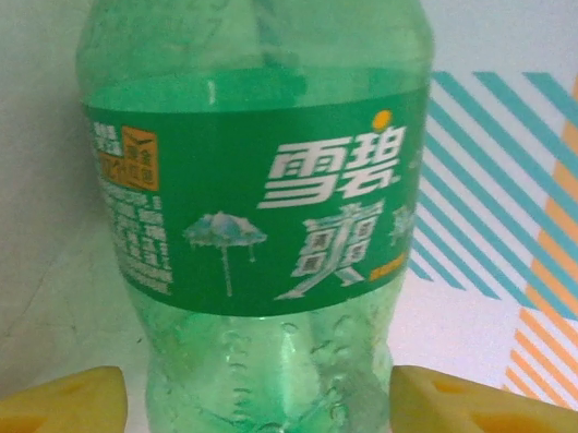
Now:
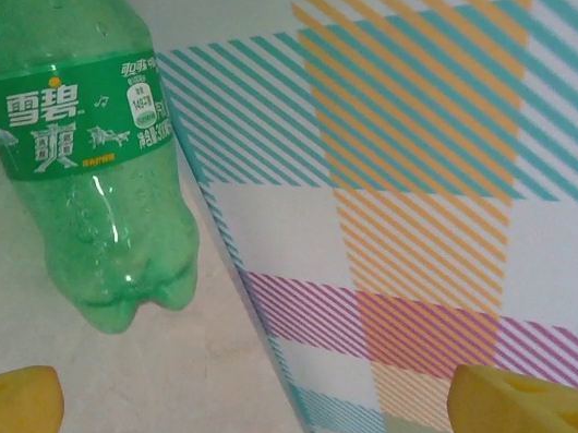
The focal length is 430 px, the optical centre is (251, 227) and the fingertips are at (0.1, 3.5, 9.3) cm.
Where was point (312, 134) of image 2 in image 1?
[526, 234]
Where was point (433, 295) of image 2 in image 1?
out of view
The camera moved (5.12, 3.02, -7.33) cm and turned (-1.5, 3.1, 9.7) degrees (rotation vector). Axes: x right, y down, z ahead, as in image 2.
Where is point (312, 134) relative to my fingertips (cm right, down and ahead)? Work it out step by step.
Match in image 1: (526, 234)
Lens distortion: small
With the camera's turn undone = (526, 234) rotated by (1.5, -3.1, -9.7) degrees = (491, 180)
Shift in x = 491 − 312 = 179 px
Pixels from centre = 491 − 251 = 240 px
Depth = (focal length × move right − pixels from centre × move ahead) / shift = (430 × 5.12 − 240 × (-7.33)) / 179 = (2201.6 − (-1759.2)) / 179 = 3960.8 / 179 = 22.1 cm
Right of the camera = (x − centre x) × depth / focal length = (312 − 251) × 22.1 / 430 = 3.1 cm
Down from the camera = (y − centre y) × depth / focal length = (134 − 227) × 22.1 / 430 = -4.8 cm
Offset = (right, down, depth) − fingertips = (3.1, -4.8, 22.1) − (0.1, 3.5, 9.3) = (3.0, -8.3, 12.8) cm
Would closing now pinch that exact spot? no
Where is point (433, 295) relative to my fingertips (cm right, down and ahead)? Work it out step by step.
Match in image 1: out of view, so can't triangulate
Depth ≈ 26.1 cm
Right of the camera ≈ 11.2 cm
Down from the camera ≈ 4.2 cm
Offset = (right, down, depth) − fingertips = (11.2, 4.2, 26.1) − (0.1, 3.5, 9.3) = (11.1, 0.7, 16.8) cm
Would closing now pinch that exact spot? no
